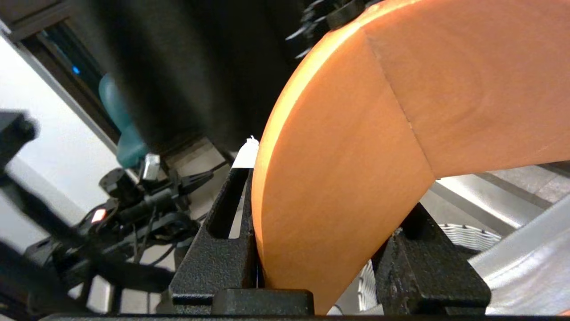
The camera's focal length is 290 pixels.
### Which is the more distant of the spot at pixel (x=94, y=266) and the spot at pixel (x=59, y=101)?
spot at pixel (x=59, y=101)

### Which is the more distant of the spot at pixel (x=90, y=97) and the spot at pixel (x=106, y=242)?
spot at pixel (x=90, y=97)

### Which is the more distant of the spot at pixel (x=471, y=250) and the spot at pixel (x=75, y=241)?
spot at pixel (x=471, y=250)

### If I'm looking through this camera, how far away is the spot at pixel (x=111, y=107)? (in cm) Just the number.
130.8

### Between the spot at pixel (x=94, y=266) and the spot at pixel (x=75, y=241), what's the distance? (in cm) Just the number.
4.0

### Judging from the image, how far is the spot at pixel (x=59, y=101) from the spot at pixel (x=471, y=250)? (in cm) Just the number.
164.8

